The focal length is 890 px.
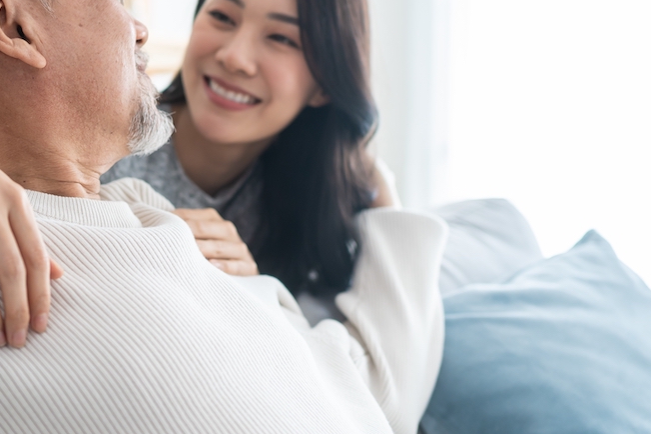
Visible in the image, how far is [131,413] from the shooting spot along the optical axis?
73 centimetres

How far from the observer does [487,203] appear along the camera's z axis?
5.99ft

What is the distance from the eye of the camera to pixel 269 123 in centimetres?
166

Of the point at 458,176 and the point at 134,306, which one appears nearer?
the point at 134,306

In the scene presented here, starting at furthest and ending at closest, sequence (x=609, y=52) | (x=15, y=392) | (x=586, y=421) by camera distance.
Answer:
(x=609, y=52)
(x=586, y=421)
(x=15, y=392)

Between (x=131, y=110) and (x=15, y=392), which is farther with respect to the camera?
(x=131, y=110)

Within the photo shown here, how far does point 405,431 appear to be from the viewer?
4.03 feet

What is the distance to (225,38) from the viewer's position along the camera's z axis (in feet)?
5.47

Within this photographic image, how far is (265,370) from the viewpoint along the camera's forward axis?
84 centimetres

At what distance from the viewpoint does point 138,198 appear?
114cm

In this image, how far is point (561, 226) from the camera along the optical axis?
11.1ft

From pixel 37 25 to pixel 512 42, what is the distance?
8.98ft

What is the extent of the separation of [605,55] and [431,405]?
2312mm

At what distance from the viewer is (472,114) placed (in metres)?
3.53

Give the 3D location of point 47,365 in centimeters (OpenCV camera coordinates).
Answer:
(-23, 12, 73)

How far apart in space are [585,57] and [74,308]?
9.45ft

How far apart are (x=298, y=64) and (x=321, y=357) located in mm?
728

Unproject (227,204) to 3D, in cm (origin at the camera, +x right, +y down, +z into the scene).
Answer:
(-19, -2, 173)

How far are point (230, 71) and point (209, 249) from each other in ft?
1.94

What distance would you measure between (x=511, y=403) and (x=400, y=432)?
16 cm

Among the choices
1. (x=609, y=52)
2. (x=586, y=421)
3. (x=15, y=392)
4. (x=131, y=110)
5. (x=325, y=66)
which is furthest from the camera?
(x=609, y=52)

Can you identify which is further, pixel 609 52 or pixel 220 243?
pixel 609 52

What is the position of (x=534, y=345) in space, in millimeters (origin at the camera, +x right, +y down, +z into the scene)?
(301, 184, 1316)
